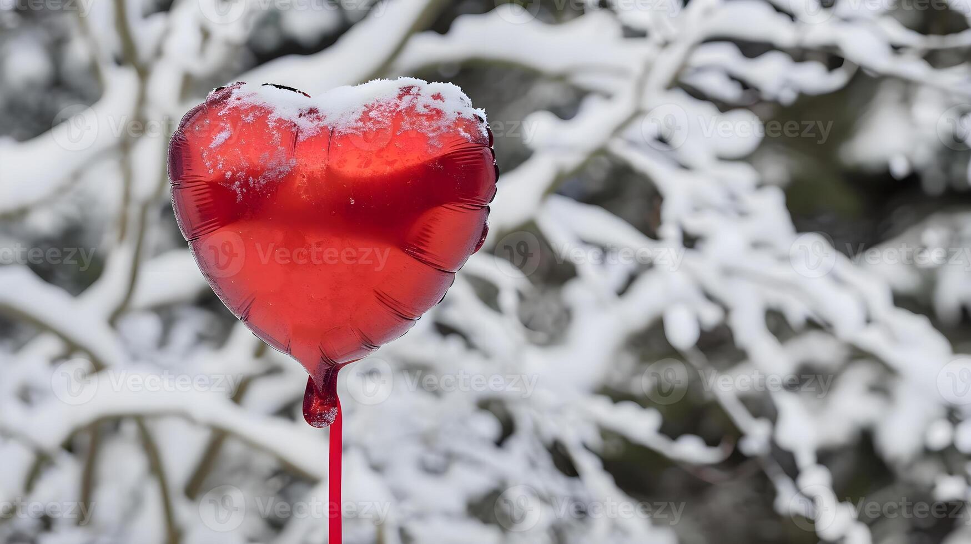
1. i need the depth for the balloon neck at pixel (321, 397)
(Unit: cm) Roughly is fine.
roughly 91 centimeters
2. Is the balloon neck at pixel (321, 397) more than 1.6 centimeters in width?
yep
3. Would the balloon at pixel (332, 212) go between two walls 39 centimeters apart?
yep
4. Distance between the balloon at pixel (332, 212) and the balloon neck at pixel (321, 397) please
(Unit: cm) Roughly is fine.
roughly 19 centimeters
